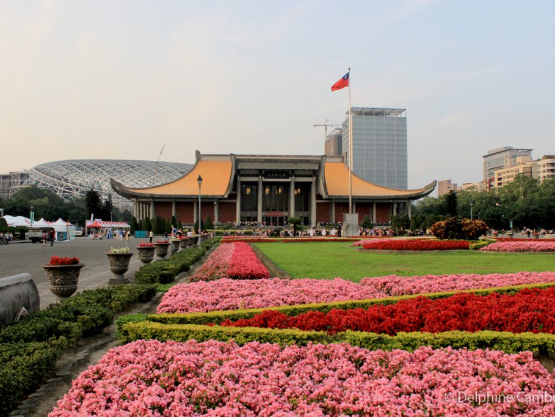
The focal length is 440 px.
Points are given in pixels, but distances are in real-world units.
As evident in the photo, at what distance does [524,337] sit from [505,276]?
490 cm

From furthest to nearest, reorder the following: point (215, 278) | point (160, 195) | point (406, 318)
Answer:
point (160, 195) > point (215, 278) > point (406, 318)

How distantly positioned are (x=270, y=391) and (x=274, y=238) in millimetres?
26535

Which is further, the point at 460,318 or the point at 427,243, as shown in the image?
the point at 427,243

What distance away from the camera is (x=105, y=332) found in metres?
5.61

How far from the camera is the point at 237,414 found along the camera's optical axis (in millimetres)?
2722

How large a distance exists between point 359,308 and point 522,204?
204 ft

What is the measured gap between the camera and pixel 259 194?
56.0 metres

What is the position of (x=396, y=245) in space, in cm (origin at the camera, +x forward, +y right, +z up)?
(1718, 464, -144)

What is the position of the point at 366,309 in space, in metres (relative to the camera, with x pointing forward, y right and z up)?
(5.27, 1.06, -1.21)

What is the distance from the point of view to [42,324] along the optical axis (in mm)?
4646

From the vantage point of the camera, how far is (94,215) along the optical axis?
6880cm

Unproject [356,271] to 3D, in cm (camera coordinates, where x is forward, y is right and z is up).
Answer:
(1070, 191, -152)

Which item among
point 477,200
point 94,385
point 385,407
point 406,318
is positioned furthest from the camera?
point 477,200

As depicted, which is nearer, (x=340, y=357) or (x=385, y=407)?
(x=385, y=407)

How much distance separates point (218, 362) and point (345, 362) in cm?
99

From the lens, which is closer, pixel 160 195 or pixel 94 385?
pixel 94 385

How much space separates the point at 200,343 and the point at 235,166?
50.4m

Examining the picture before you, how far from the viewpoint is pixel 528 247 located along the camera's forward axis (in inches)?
622

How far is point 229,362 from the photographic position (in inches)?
132

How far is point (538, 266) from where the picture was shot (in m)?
11.0

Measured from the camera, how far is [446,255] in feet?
50.7

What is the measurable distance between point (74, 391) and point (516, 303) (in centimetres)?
465
